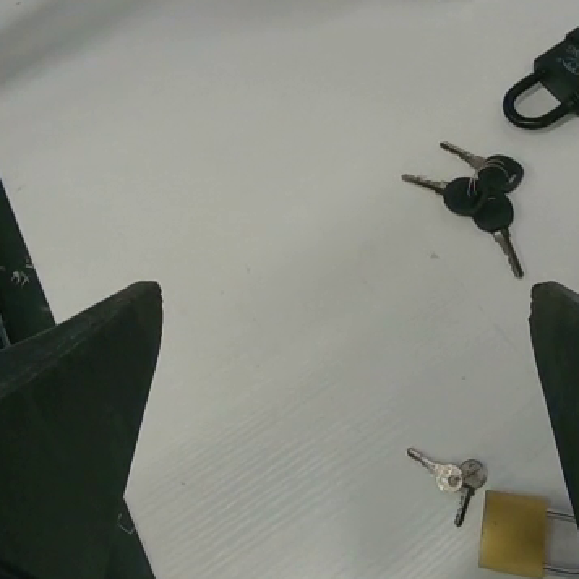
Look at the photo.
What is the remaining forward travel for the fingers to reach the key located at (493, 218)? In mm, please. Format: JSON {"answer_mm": 181}
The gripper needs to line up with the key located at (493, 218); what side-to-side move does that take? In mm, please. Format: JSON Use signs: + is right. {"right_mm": 92}
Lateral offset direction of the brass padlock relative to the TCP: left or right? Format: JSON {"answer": "right"}
